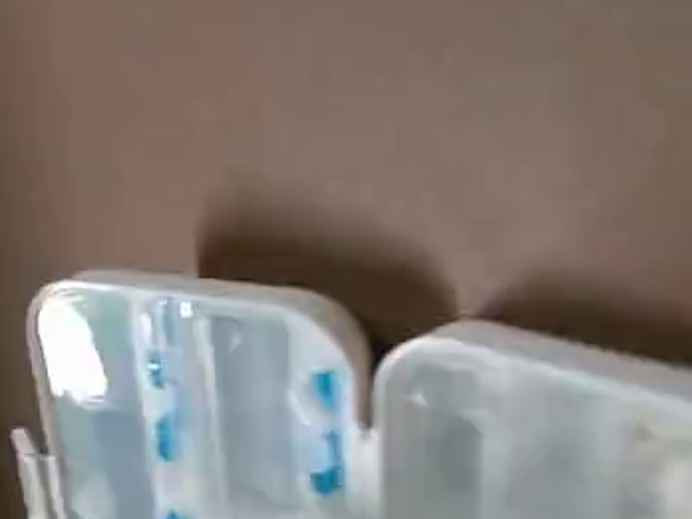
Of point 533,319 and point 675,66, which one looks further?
point 533,319

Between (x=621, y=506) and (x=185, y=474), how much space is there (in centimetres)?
9.8

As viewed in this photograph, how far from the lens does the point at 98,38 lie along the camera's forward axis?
7.17 inches

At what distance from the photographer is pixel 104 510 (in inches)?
7.18

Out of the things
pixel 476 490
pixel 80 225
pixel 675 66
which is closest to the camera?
pixel 675 66

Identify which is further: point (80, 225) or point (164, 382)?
point (80, 225)

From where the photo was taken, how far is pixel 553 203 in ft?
0.404

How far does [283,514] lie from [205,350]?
39mm

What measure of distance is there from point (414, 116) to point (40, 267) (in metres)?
0.143

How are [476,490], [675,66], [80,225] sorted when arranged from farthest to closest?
[80,225] → [476,490] → [675,66]

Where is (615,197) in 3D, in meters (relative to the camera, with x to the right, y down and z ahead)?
(0.039, -0.009, 0.117)

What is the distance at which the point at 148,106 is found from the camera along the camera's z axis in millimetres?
177

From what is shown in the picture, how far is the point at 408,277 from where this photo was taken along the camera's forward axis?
0.144 metres

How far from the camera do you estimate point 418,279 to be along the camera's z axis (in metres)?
0.143

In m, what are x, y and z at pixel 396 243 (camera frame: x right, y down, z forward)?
(0.009, -0.003, 0.144)

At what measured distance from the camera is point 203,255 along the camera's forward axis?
179 mm

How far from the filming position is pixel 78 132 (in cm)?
19.8

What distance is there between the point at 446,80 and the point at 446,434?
0.059m

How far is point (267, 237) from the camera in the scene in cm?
16.4

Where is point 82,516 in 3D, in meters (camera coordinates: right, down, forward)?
(-0.065, 0.064, 0.183)

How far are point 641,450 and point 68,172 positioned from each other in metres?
0.159

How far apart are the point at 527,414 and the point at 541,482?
0.011 meters

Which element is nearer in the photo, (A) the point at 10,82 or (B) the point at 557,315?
(B) the point at 557,315
